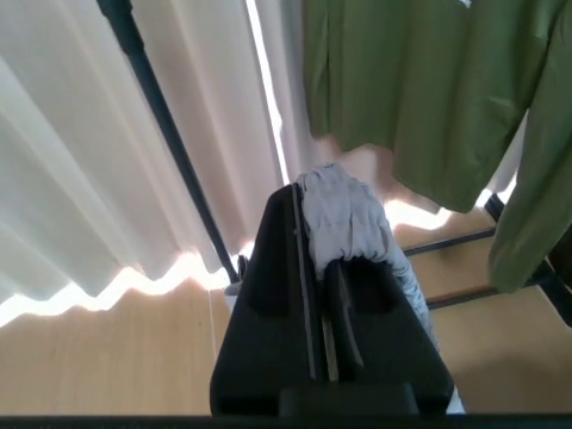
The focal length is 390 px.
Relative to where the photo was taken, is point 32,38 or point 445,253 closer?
point 32,38

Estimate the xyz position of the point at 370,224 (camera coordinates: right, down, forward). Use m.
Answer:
(0.020, 0.002, 0.094)

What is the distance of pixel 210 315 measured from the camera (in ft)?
3.348

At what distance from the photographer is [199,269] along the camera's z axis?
1.091 m

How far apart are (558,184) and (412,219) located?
578 millimetres

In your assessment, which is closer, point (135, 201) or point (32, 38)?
point (32, 38)

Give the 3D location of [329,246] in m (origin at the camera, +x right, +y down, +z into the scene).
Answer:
(0.009, 0.007, 0.088)

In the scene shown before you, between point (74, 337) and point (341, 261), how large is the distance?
1161 millimetres

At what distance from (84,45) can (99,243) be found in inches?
20.13

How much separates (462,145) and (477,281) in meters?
0.539

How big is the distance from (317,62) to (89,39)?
36.1 centimetres

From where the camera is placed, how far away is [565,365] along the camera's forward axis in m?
0.837

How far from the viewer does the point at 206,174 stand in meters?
0.851

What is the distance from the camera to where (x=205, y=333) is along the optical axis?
992 millimetres

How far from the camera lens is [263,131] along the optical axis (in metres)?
0.749

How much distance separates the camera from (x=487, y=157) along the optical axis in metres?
0.553

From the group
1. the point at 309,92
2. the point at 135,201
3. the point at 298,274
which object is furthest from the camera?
the point at 135,201

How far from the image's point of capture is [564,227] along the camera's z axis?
52.2 centimetres

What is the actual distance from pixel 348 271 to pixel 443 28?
18.80 inches

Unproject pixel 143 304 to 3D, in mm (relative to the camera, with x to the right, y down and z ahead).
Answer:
(-395, 247, 1070)

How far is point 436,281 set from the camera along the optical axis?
3.226 feet

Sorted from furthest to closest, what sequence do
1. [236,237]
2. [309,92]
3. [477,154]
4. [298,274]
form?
[236,237], [309,92], [477,154], [298,274]

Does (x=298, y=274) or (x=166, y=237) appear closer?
(x=298, y=274)
